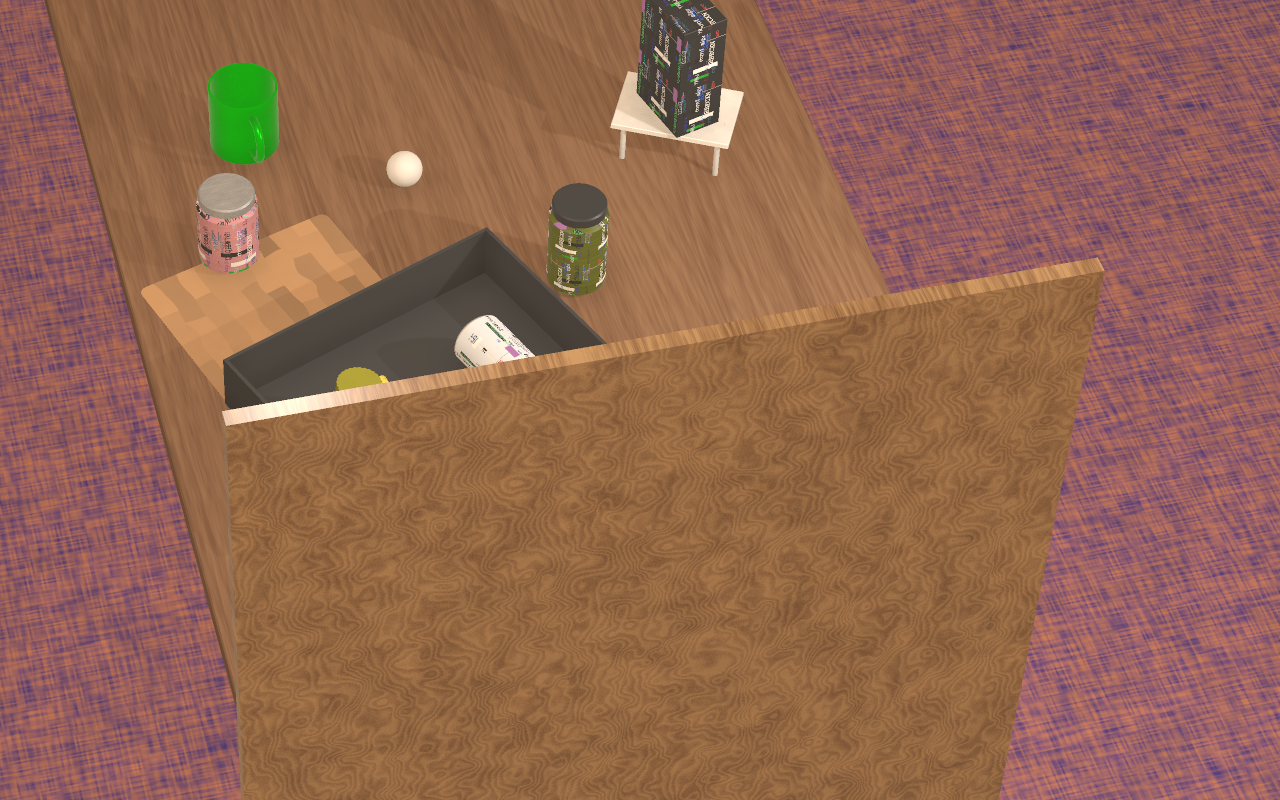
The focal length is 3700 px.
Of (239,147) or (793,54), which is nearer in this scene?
(239,147)

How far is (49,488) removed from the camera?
213.73 inches

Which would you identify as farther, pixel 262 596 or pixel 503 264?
pixel 503 264

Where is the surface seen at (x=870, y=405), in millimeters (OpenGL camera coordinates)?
(242, -6, -3878)

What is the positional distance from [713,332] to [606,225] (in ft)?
2.350

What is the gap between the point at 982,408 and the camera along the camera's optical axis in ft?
12.908

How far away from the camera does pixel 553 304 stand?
14.431ft

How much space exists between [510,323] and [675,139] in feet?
1.130

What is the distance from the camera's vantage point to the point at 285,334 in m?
4.331

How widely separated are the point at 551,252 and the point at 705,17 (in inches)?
13.58

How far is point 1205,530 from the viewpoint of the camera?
5485mm

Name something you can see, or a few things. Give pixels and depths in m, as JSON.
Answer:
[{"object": "jar", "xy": [227, 223], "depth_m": 4.424}, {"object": "mug", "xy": [243, 113], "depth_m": 4.560}]

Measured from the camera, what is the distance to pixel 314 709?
13.076 ft

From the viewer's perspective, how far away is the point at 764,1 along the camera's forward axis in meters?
6.244

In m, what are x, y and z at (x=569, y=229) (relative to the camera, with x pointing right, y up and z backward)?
(-0.084, 0.203, -4.413)

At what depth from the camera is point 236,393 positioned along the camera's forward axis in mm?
4304

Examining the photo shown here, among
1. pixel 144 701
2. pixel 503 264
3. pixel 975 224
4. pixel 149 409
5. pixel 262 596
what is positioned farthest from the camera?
pixel 975 224

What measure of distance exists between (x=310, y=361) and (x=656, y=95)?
0.571m
